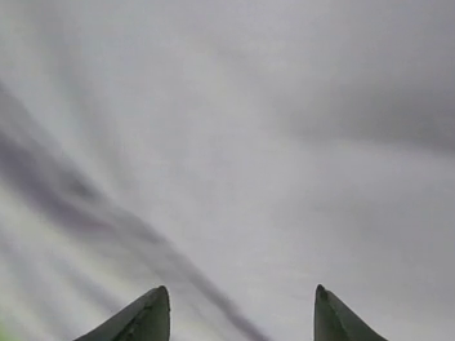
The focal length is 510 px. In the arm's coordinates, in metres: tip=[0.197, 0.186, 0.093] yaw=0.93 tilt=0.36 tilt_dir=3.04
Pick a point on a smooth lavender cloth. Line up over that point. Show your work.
Smooth lavender cloth: pixel (286, 125)
Where the gripper would land: (284, 178)
Gap right in the image: about 0.001 m
Gap up in the image: about 0.024 m
Image right, in the arm's axes = (cos(yaw), sin(yaw)) = (cos(0.93), sin(0.93)) = (0.598, 0.802)
Image up, in the arm's axes = (-sin(yaw), cos(yaw)) = (-0.802, 0.598)
Move = gap right * image right + gap up * image up = 0.001 * (0.598, 0.802) + 0.024 * (-0.802, 0.598) = (-0.019, 0.015) m
New position = tip + move = (0.197, 0.186) + (-0.019, 0.015) = (0.178, 0.201) m
Length of the move = sqrt((-0.019)^2 + 0.015^2) = 0.024 m
Already lined up (within 0.02 m)? 0.024 >= 0.02, so no
